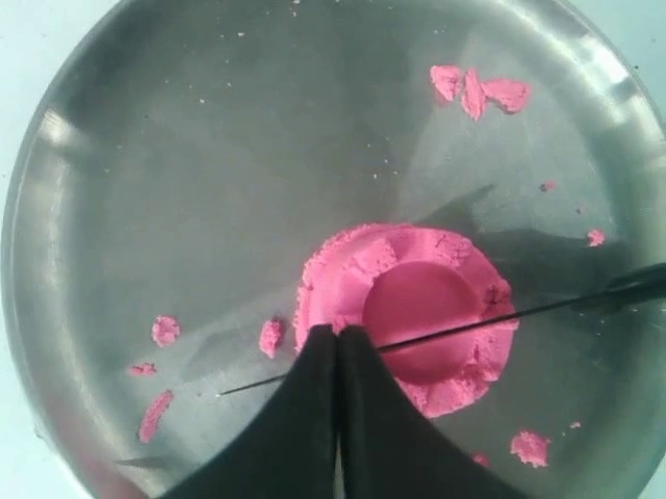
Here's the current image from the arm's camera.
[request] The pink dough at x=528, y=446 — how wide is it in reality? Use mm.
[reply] About 15 mm.
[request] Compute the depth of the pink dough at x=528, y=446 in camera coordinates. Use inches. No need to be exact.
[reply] About 8 in.
